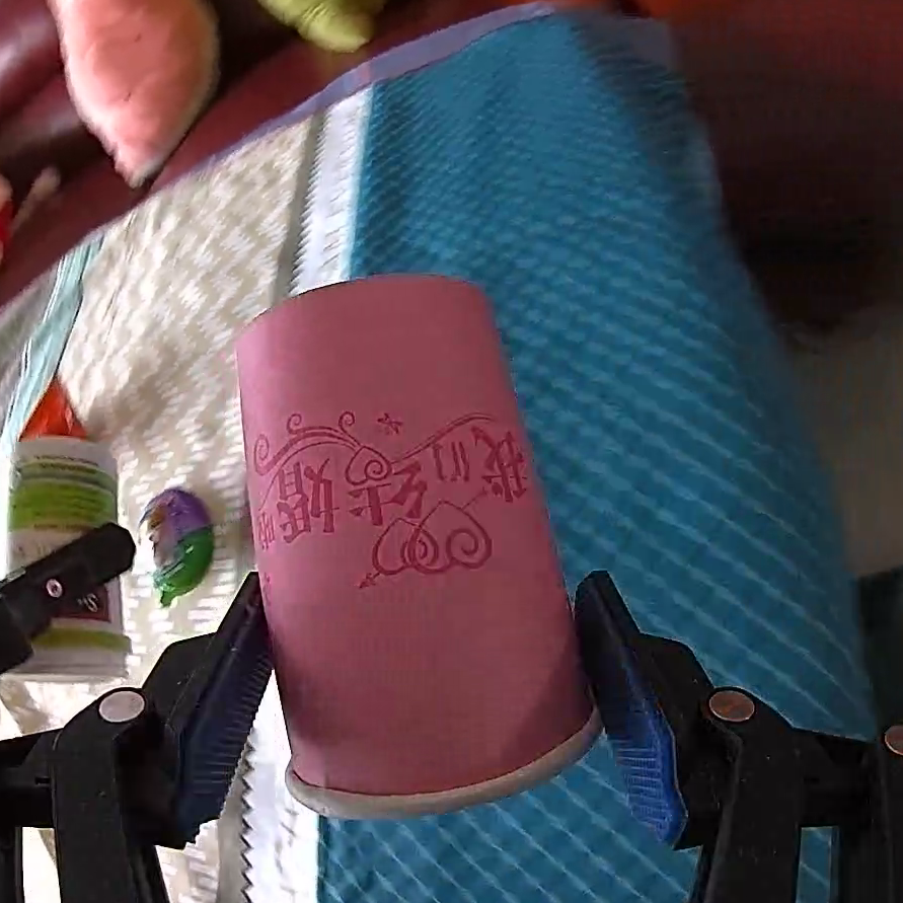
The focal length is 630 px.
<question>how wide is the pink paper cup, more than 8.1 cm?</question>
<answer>No</answer>
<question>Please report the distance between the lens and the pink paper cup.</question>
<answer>Estimated at 9.2 cm.</answer>
